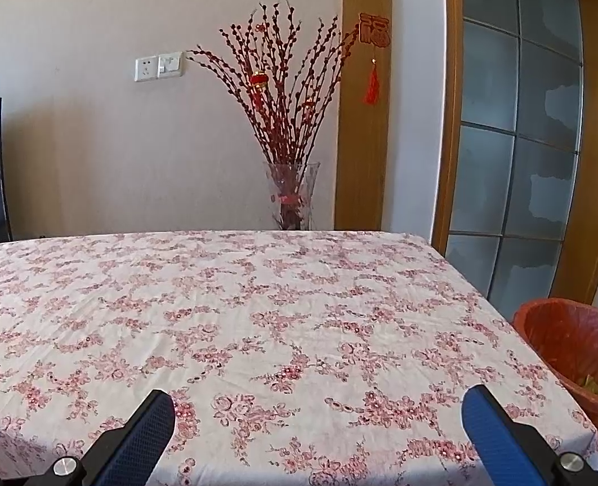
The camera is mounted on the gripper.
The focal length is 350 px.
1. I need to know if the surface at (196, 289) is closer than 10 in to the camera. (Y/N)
N
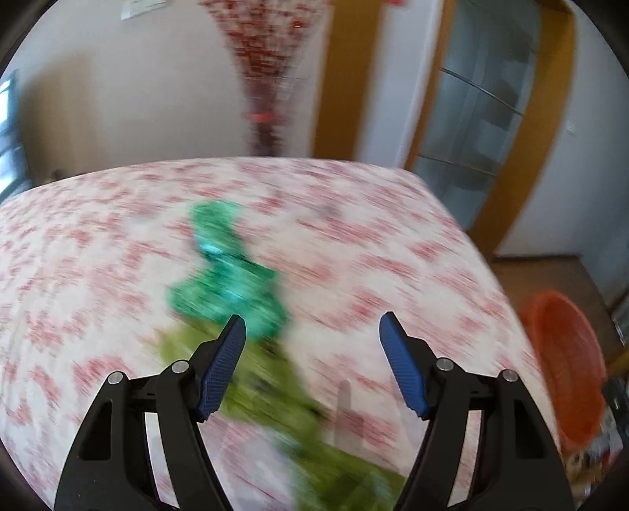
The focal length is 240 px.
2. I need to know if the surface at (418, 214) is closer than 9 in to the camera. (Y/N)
N
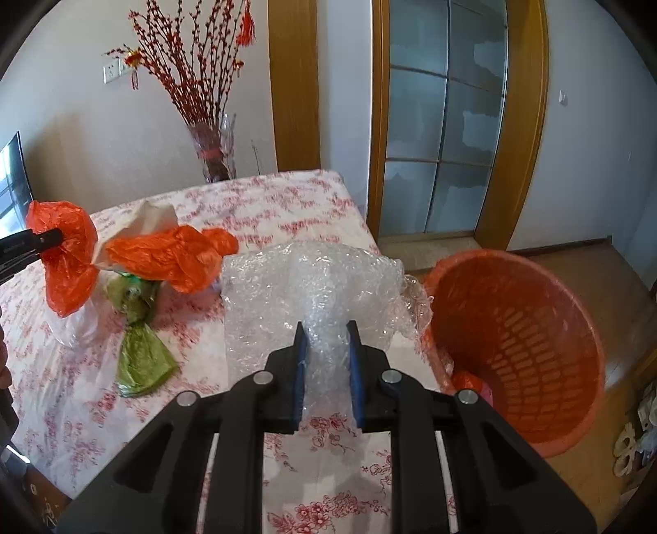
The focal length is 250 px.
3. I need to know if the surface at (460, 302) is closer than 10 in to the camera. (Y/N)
N
